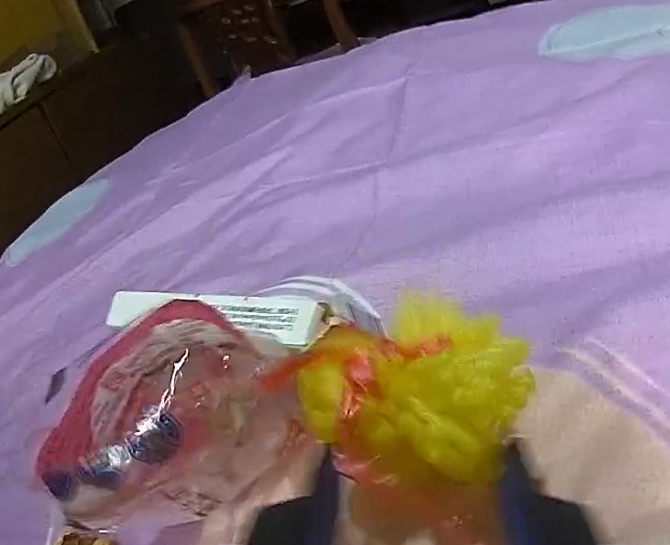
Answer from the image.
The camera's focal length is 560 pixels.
Query: what depth is point x=619, y=369 at
Answer in m.
Result: 0.147 m
Query: From where this photo was taken, how far away is point x=28, y=215? Answer in m.
Result: 0.798 m
Query: Please identify which of point x=25, y=405 and point x=410, y=416 is nearest the camera.
Result: point x=410, y=416
